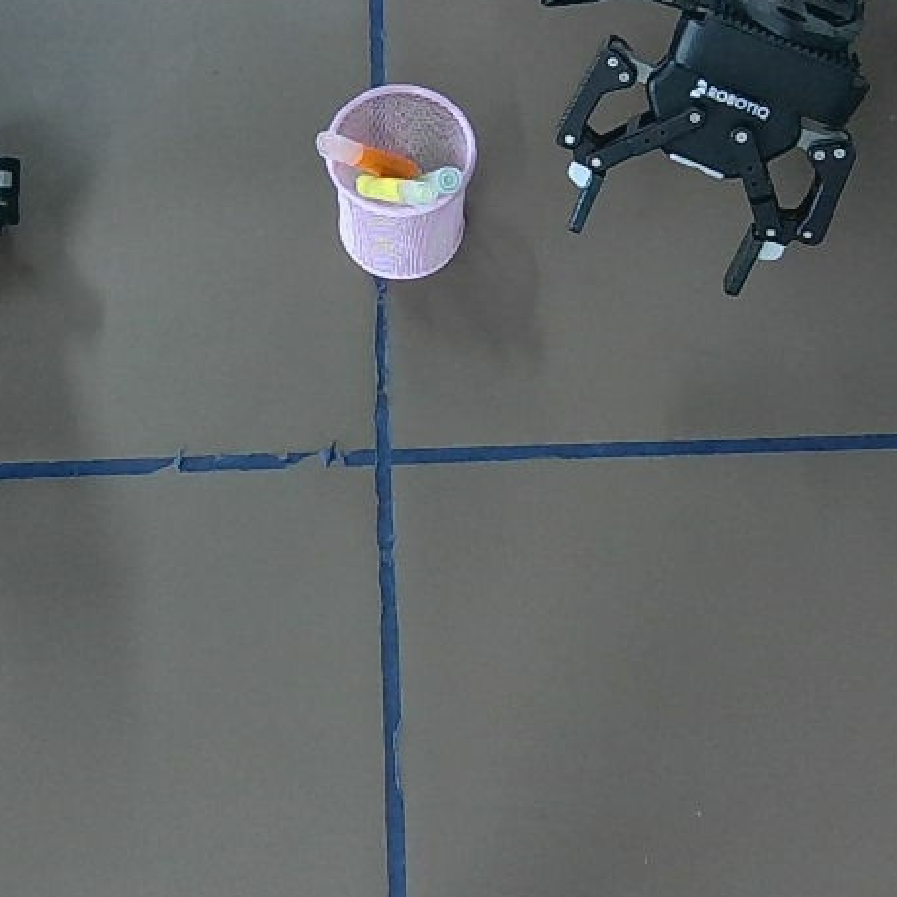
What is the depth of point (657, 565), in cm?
81.5
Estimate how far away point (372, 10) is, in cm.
97.0
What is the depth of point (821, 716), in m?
0.783
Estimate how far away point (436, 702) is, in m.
0.777
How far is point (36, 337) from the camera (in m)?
0.855
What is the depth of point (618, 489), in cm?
83.4
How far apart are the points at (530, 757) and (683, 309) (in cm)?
29.8
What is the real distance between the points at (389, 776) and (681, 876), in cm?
17.0
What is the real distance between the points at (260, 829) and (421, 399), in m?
0.266
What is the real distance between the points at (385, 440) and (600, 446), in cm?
13.4
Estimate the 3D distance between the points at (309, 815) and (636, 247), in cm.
40.8
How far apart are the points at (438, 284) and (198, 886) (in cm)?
38.3
